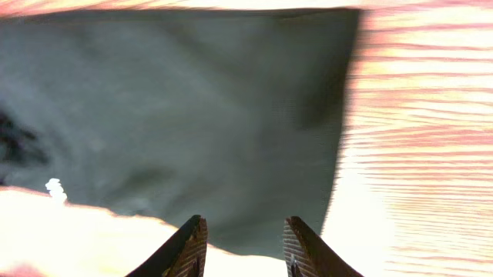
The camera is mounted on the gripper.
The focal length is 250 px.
Relative to the gripper, how far over to the left or right is the grey garment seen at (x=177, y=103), in millimeters? 45 to the left
Give the depth of the grey garment relative to the camera. Measure in millimeters. Just the number. 166
